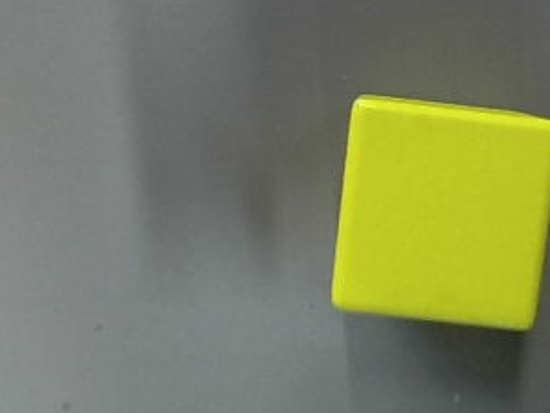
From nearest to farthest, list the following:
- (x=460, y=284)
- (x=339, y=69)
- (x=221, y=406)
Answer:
(x=460, y=284) → (x=339, y=69) → (x=221, y=406)

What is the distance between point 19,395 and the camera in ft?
0.899

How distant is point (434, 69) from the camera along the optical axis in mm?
244

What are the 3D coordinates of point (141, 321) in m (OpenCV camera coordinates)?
(-0.039, 0.034, 0.267)

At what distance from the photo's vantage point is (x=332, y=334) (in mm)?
262

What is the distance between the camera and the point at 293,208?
25.7cm

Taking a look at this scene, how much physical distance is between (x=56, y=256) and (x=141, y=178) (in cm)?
3.4

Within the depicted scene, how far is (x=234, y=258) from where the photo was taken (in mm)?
261

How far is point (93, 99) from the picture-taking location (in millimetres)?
257

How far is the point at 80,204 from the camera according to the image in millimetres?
263

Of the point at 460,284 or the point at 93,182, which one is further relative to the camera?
the point at 93,182

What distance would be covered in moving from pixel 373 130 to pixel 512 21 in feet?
0.222

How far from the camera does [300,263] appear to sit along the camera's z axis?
10.20 inches

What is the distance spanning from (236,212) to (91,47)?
61 mm

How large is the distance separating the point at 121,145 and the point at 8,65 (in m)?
0.038

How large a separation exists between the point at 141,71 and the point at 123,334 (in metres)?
0.078

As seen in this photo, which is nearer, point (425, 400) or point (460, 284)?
point (460, 284)

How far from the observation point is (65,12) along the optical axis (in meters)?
0.253

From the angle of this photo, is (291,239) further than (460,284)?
Yes

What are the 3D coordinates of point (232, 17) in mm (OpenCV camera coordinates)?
(-12, -53, 249)

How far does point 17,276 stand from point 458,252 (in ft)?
0.442

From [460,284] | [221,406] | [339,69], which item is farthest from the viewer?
[221,406]

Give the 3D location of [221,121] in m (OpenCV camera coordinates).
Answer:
(-0.015, -0.024, 0.254)
